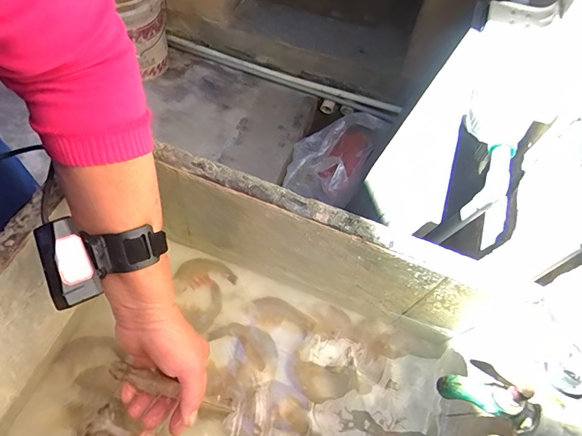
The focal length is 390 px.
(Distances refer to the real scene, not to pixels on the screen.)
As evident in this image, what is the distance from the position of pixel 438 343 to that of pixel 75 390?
44.7cm

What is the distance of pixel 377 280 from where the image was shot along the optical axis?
0.449 metres

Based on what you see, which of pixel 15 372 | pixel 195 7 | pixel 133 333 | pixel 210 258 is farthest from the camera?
pixel 195 7

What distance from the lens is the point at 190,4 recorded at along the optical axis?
4.666 ft

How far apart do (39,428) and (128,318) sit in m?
0.205

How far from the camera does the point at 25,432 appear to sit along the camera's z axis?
43.1 centimetres

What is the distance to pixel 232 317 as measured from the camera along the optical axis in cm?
51.1

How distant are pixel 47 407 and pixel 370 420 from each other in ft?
1.221

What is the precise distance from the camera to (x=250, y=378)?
0.477 metres

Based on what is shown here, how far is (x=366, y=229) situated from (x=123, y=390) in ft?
1.011

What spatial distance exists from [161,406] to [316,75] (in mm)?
1395

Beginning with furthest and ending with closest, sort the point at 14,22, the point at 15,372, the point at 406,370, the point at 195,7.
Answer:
the point at 195,7 > the point at 406,370 > the point at 15,372 > the point at 14,22

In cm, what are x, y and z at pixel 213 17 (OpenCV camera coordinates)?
(-29.4, -76.6, 150.5)

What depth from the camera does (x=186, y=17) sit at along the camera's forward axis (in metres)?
1.600

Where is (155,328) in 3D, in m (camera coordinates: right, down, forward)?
(-0.123, 0.100, 0.358)

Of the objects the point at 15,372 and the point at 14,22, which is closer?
the point at 14,22

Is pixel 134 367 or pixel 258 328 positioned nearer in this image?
pixel 134 367

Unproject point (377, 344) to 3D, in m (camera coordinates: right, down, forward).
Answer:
(0.112, 0.165, 0.511)

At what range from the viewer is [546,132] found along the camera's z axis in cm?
61.8

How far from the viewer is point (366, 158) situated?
60.63 inches

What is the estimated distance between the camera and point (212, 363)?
0.479 meters

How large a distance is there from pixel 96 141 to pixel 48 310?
0.229 metres

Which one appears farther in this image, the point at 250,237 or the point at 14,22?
the point at 250,237
